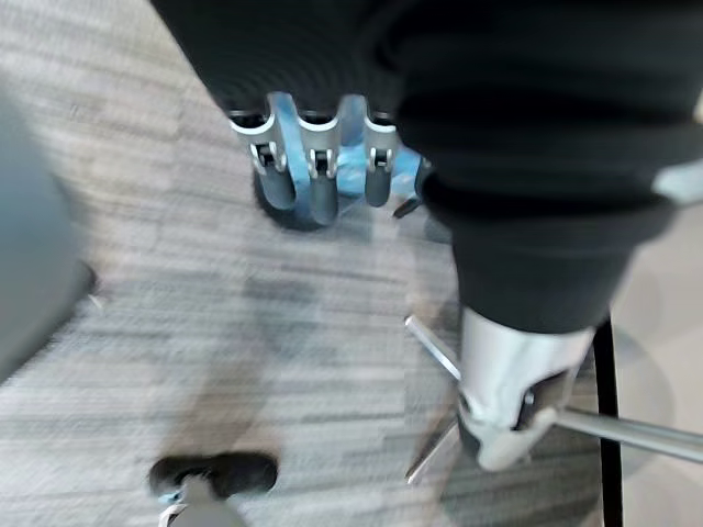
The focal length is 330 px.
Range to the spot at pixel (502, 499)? It's 72.0 centimetres away.
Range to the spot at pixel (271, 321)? It's 58.6 centimetres away.
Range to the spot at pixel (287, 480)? It's 56.3 centimetres away.
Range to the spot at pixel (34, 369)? It's 44.6 centimetres away.
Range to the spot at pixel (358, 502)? It's 60.8 centimetres away.
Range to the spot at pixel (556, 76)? It's 4.2 centimetres away.
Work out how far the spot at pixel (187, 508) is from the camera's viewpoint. Roughly 42.6 centimetres.
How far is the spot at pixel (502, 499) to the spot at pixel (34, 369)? Looks like 87.5 centimetres.
